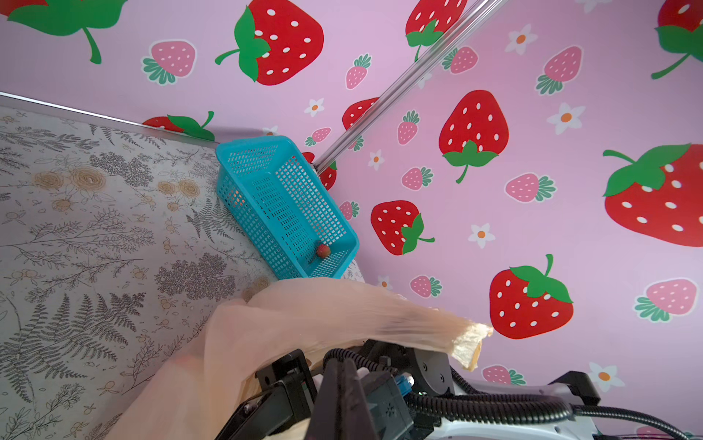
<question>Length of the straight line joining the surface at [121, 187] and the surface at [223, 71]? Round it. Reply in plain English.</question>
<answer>The estimated distance from the surface at [223, 71] to the surface at [121, 187] is 28 cm.</answer>
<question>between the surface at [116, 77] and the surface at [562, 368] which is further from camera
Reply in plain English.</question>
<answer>Checking the surface at [116, 77] against the surface at [562, 368], the farther from the camera turns out to be the surface at [562, 368].</answer>
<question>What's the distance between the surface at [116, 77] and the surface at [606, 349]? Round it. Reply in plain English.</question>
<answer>In the real scene, the surface at [116, 77] and the surface at [606, 349] are separated by 111 cm, point to point.</answer>
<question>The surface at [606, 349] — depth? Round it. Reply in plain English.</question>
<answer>The surface at [606, 349] has a depth from the camera of 55 cm.</answer>
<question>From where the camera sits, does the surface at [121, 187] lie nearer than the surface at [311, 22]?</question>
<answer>Yes.</answer>
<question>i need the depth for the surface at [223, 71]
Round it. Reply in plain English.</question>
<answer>The z-distance from the camera to the surface at [223, 71] is 50 cm.</answer>
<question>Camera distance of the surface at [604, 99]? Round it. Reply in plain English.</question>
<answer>Measured from the camera, the surface at [604, 99] is 52 cm away.</answer>
